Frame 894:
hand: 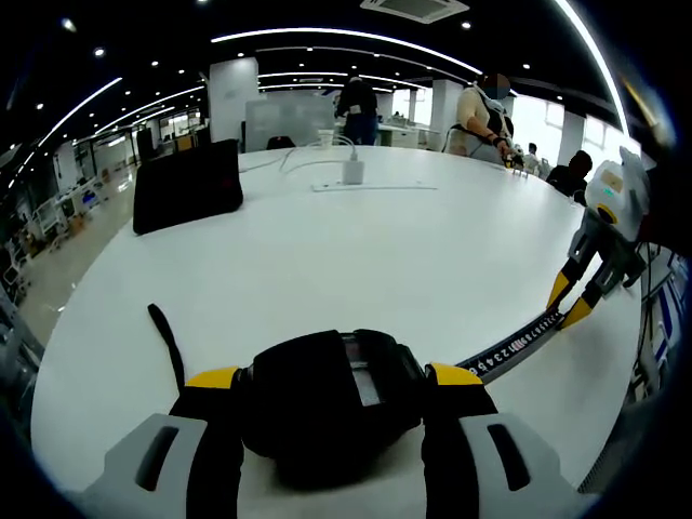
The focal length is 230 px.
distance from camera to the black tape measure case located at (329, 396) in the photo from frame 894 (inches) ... 3
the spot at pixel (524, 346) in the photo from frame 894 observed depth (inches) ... 6
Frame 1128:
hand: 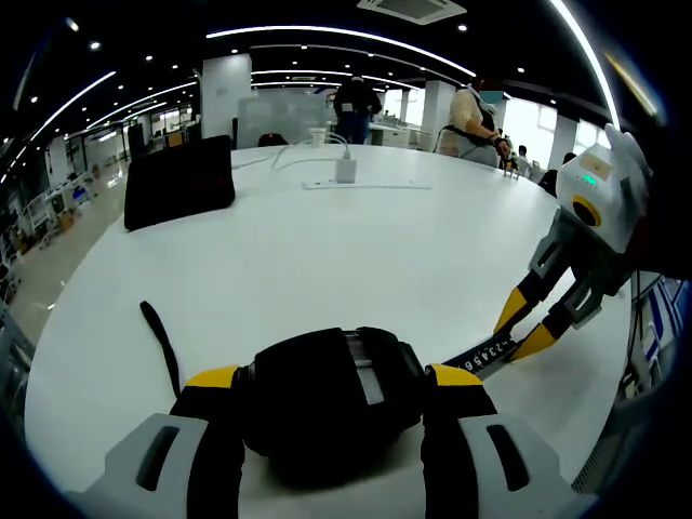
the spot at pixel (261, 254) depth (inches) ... 10
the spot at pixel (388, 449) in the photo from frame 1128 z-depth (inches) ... 4
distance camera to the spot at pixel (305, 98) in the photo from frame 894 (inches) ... 36
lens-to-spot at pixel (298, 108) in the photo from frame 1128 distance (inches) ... 37
